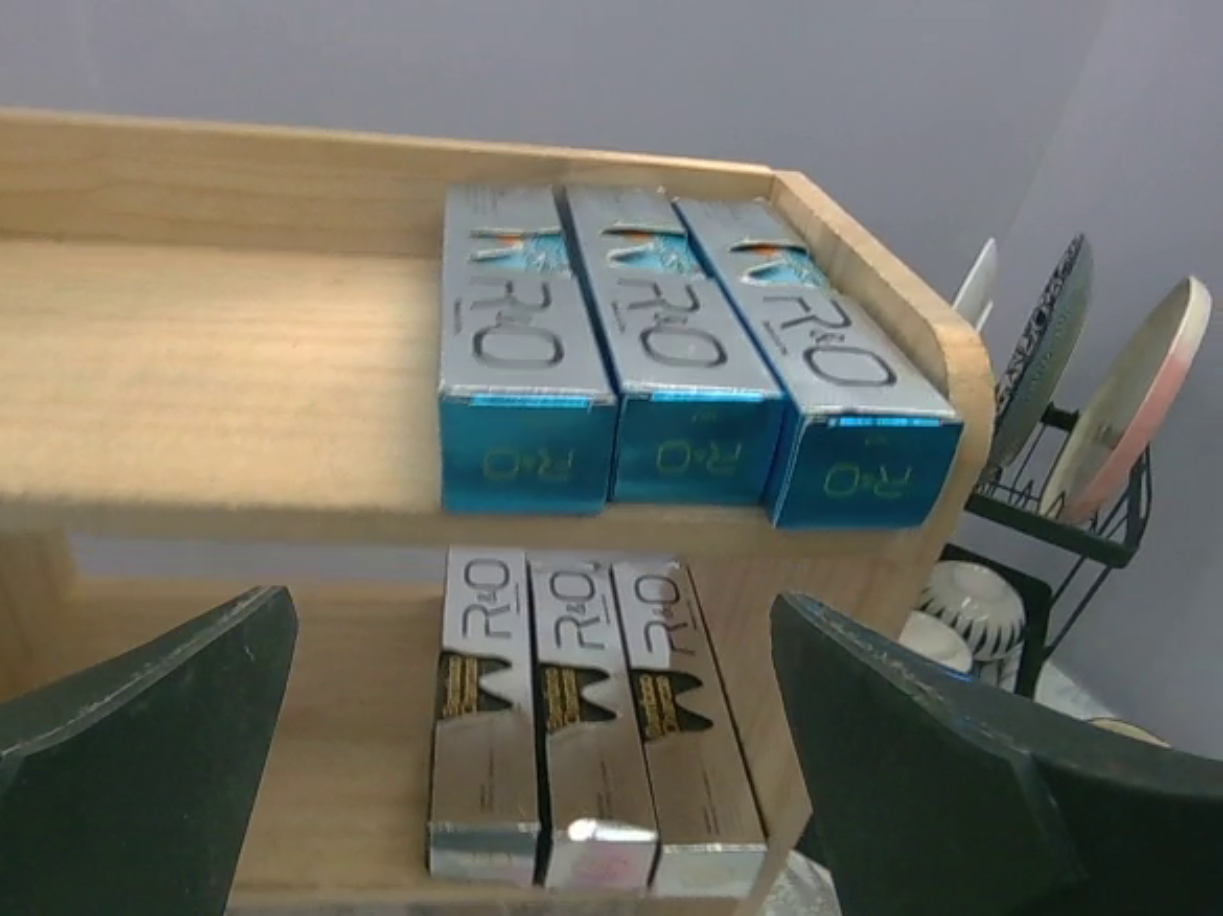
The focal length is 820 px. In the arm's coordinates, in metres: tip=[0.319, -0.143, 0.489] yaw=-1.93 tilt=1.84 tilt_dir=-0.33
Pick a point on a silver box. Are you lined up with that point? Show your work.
Silver box: pixel (486, 783)
Where the gripper would land if lowered vertically: (513, 759)
Gap right in the image ~ -0.005 m
Gap up in the image ~ 0.118 m, after correcting for the viewing angle (in raw pixels, the point is below the landing spot)
Image right, in the arm's axes = (cos(yaw), sin(yaw)) = (cos(-1.93), sin(-1.93)) = (-0.352, -0.936)
Image up, in the arm's axes = (-sin(yaw), cos(yaw)) = (0.936, -0.352)
Move = gap right * image right + gap up * image up = -0.005 * (-0.352, -0.936) + 0.118 * (0.936, -0.352) = (0.112, -0.037) m
Goal = tip + move = (0.319, -0.143) + (0.112, -0.037) = (0.431, -0.180) m
Distance to move = sqrt(0.112**2 + (-0.037)**2) = 0.118 m
Lined up (within 0.02 m)? 0.118 >= 0.02, so no
